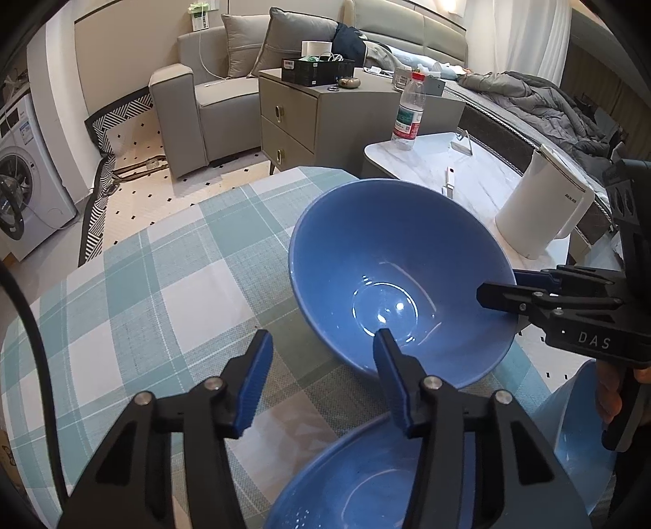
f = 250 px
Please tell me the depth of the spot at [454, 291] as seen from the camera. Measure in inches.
Close to 7.9 in.

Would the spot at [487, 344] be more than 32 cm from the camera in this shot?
No

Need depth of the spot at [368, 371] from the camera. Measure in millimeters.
It's about 112 mm away.

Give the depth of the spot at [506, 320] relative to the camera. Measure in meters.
0.140 m, roughly.

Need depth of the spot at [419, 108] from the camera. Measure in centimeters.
Depth: 50.6 cm.

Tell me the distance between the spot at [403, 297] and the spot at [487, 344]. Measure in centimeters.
It comes to 9.4 cm.

